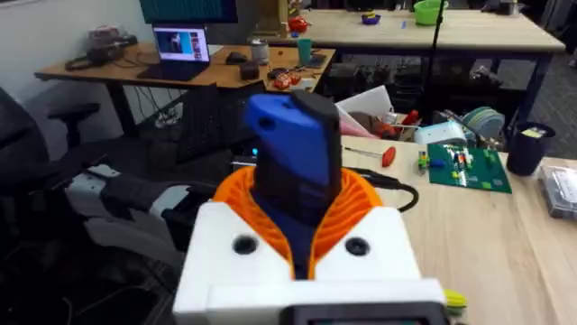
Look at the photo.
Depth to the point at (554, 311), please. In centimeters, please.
Around 47.2 cm

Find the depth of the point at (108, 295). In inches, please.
Around 61.0 in

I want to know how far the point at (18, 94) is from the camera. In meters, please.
Around 1.903 m

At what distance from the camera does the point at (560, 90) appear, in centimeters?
Around 299.6 cm

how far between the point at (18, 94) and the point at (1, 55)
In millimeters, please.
Around 218 mm

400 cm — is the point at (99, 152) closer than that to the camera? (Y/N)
Y

